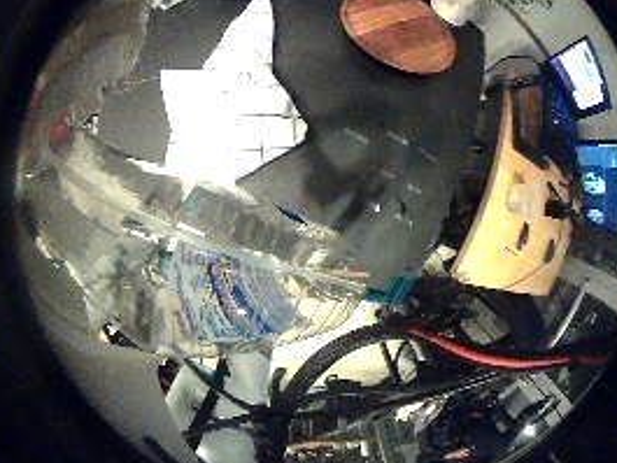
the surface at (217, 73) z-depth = 22 cm
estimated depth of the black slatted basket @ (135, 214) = Black slatted basket not found
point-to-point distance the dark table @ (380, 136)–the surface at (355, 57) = 17 cm
